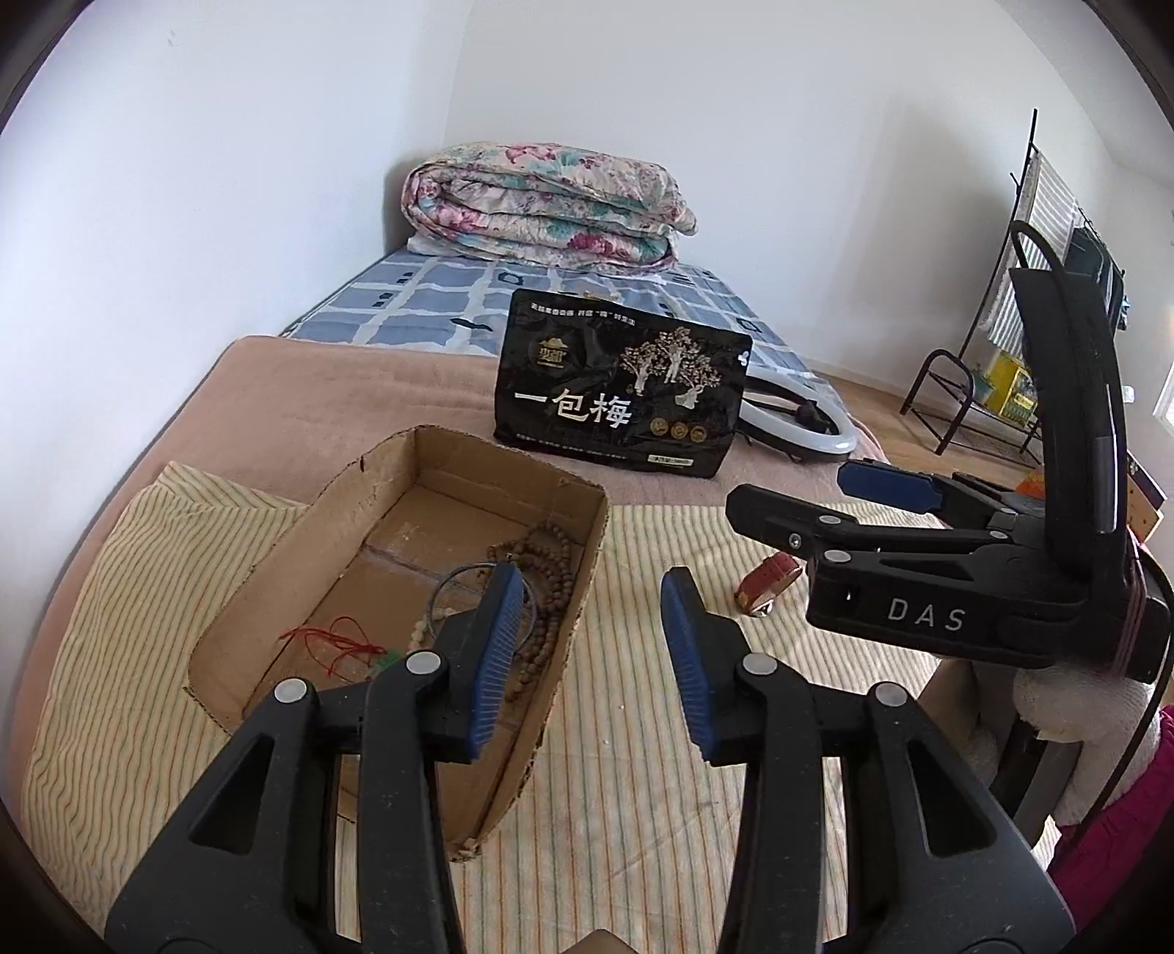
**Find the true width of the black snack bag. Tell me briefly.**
The width of the black snack bag is 0.151 m.

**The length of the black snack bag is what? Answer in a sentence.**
The longest side of the black snack bag is approximately 0.236 m.

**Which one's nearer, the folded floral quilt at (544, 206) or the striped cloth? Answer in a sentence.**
Depth-wise, of the folded floral quilt and the striped cloth, the nearer is the striped cloth.

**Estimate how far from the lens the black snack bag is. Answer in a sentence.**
From the lens, the black snack bag is about 0.426 m away.

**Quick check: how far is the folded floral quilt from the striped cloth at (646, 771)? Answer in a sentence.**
Measured point to point, the folded floral quilt and the striped cloth are 1.126 m apart.

